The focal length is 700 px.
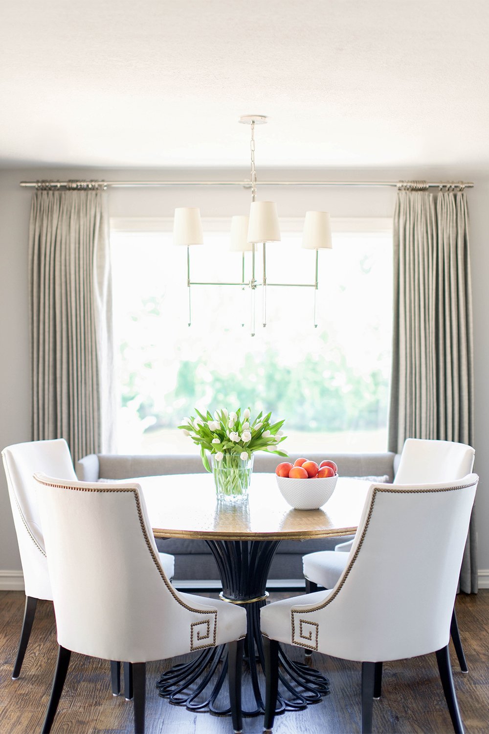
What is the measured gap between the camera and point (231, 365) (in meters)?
5.66

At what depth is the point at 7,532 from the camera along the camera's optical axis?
4.54m

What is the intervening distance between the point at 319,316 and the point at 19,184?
247 centimetres

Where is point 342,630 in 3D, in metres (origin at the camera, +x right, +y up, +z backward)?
(0.32, -0.87, -2.30)

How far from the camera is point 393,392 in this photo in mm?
4562

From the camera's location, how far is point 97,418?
4480 millimetres

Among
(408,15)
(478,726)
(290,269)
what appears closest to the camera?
(408,15)

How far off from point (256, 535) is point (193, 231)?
1370 mm

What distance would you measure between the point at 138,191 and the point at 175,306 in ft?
3.41

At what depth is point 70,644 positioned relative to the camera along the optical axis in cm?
239

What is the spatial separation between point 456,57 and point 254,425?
164 centimetres

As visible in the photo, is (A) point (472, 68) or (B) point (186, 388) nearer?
(A) point (472, 68)

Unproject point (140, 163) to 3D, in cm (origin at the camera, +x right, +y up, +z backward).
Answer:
(-66, 128, -437)

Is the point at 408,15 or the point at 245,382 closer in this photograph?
the point at 408,15

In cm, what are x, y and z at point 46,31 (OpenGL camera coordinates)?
(-68, 116, -240)

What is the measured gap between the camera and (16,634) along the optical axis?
12.0 feet

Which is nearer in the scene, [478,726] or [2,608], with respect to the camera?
[478,726]

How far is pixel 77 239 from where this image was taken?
14.7ft

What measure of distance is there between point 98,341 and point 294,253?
174cm

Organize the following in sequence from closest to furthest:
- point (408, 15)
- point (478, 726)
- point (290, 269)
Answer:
point (408, 15) → point (478, 726) → point (290, 269)

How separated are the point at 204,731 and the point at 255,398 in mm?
3395

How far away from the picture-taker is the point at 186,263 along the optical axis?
5379 millimetres

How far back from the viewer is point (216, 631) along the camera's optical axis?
2.48 meters
